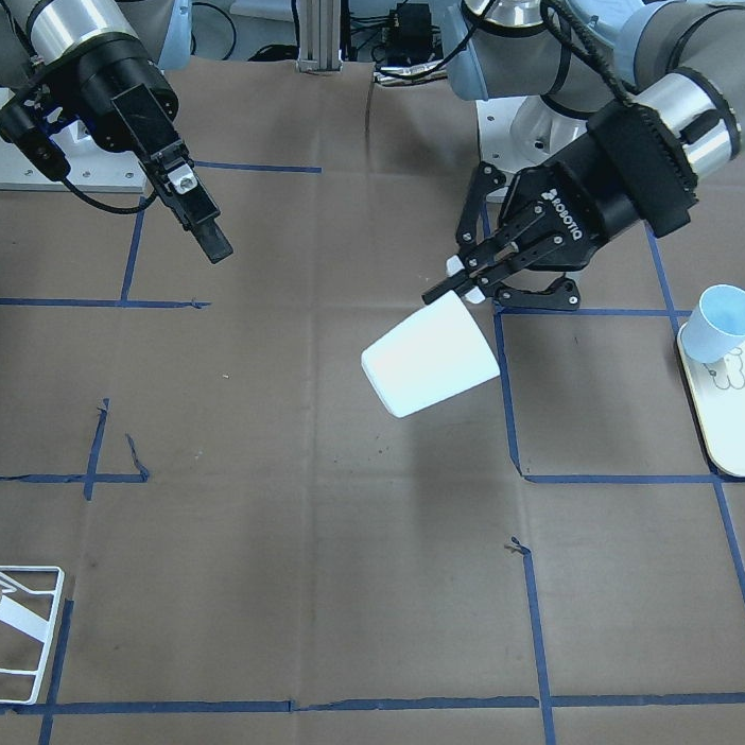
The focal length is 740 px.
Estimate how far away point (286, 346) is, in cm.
94.3
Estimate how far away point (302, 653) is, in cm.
75.9
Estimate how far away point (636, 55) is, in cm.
59.8
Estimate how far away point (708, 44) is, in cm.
51.5
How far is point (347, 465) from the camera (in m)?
0.864
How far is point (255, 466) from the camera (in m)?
0.860
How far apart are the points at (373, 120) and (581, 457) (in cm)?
60.5
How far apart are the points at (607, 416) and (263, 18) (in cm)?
190.0
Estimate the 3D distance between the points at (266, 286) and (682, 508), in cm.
58.6
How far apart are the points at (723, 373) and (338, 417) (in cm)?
49.7
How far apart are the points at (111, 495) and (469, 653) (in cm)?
42.8
